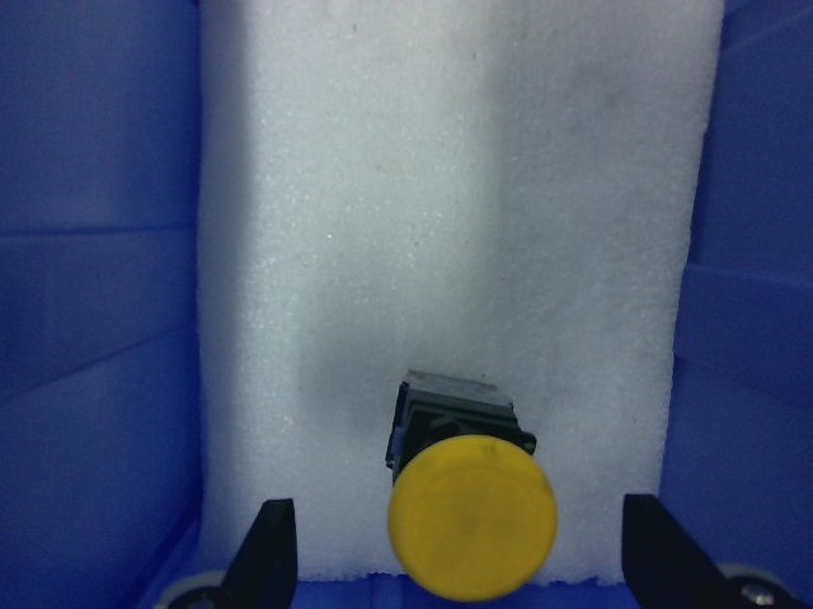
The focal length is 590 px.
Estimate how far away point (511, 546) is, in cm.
13.3
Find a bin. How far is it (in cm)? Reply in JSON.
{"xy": [103, 478], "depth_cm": 14.8}
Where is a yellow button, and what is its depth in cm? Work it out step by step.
Position in the image: (473, 501)
Opposite edges: (389, 518), (557, 518)
Size in pixels = 557 - 389 = 168 px
Physical size ≈ 3.8 cm
Distance from the camera = focal length * physical size / size in pixels = 590 * 3.8 / 168 = 13.3 cm
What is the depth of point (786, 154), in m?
0.162
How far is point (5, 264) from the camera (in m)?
0.106
